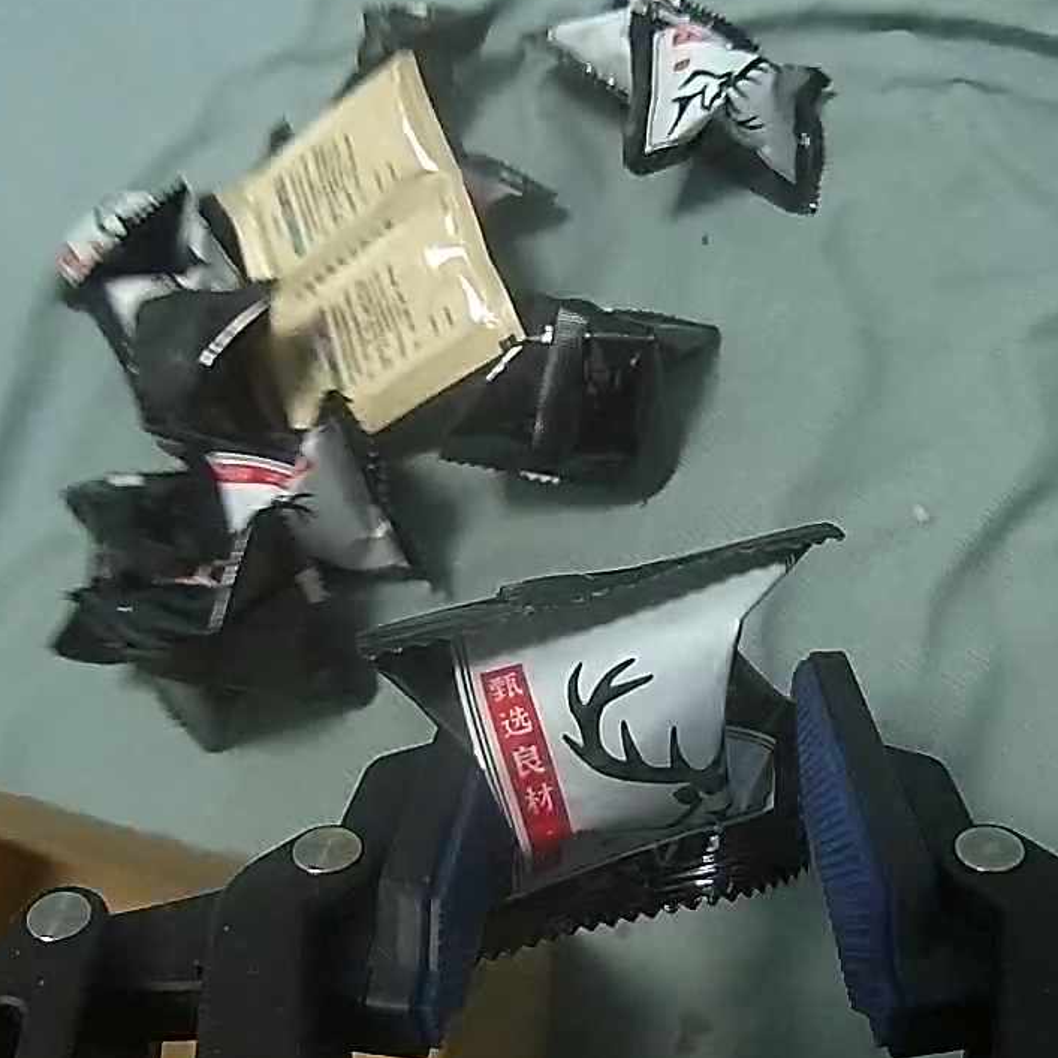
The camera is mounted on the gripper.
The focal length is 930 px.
1. Plotting raw top-origin pixel (x, y) centers on a standard y-up chart, which point sits nearer the chart's top, the deer-print snack packet located at (699, 86) or the black packet located at (582, 395)?
the black packet
2. Using top-left origin pixel coordinates, which of the black packet located at (582, 395) or the deer-print snack packet located at (699, 86) has the minimum vertical coordinate?
the deer-print snack packet
